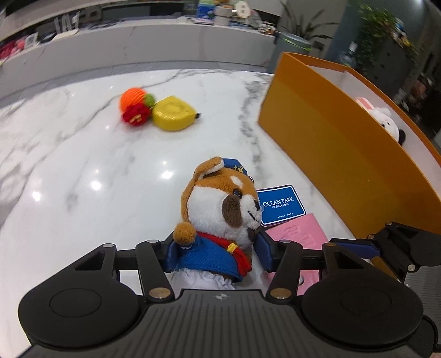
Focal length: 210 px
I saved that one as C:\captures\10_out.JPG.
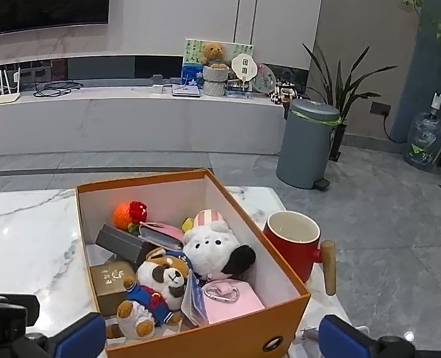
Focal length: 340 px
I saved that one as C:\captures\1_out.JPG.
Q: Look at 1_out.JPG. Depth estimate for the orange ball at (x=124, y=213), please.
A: 19.6 inches
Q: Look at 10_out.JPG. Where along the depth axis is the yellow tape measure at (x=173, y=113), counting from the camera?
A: 9.3 inches
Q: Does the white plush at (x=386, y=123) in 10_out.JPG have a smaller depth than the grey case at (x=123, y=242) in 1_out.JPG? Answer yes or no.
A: yes
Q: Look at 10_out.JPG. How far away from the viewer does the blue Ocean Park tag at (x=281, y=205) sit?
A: 7.7 inches
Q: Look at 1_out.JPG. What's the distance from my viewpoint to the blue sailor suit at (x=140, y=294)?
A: 14.2 inches
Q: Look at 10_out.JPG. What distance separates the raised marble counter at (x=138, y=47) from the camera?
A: 43.6 inches
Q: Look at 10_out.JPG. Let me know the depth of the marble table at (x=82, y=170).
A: 7.3 inches
